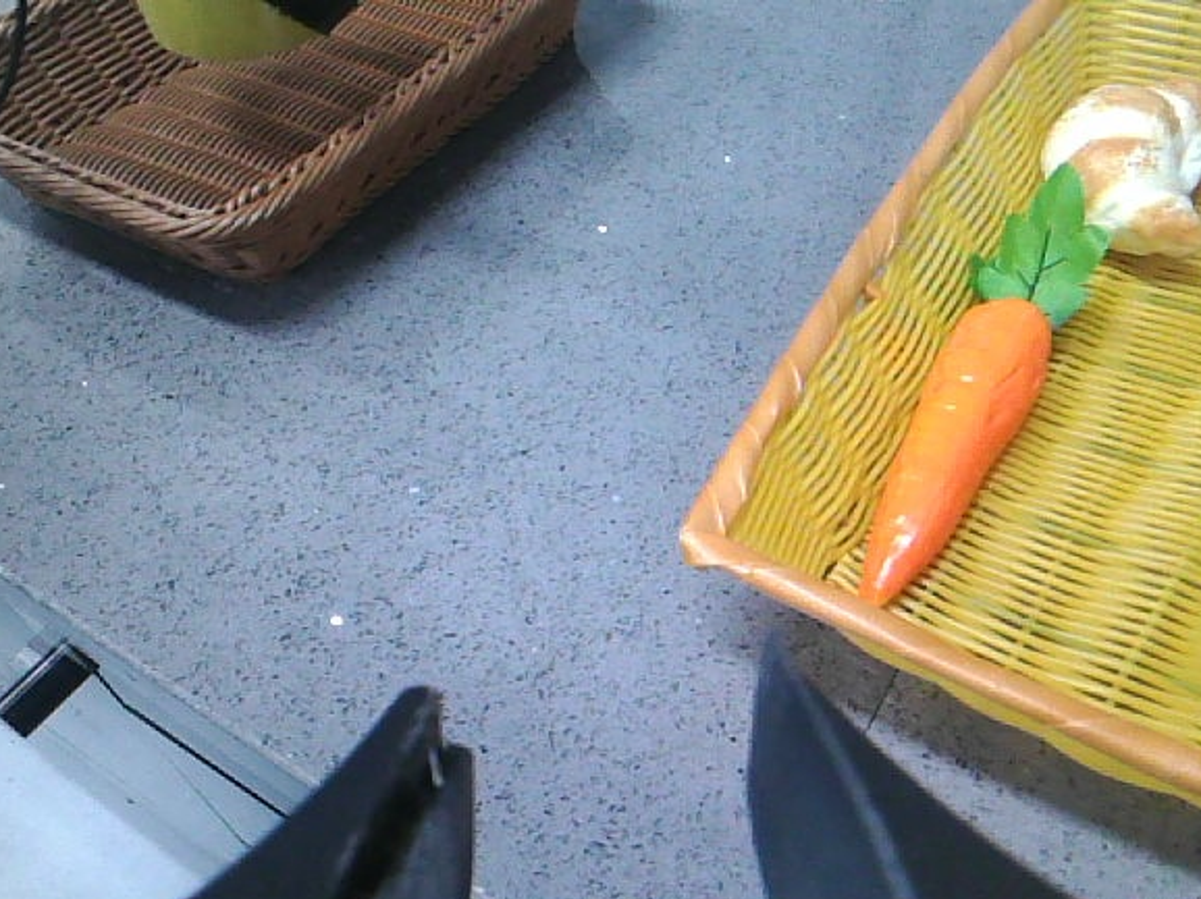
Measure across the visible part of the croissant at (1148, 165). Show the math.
Real size ≈ 7.4 cm
Endpoints: (1148, 86), (1148, 254)
Apparent size = 254 − 86 = 168 px
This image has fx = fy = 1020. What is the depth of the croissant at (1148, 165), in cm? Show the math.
Depth = focal length × real size / apparent size = 1020 × 7.4 / 168 = 44.9 cm
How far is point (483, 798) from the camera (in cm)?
31.9
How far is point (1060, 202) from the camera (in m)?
0.39
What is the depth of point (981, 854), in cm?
7.5
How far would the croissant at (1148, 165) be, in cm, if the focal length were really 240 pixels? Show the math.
Depth = focal length × real size / apparent size = 240 × 7.4 / 168 = 10.6 cm
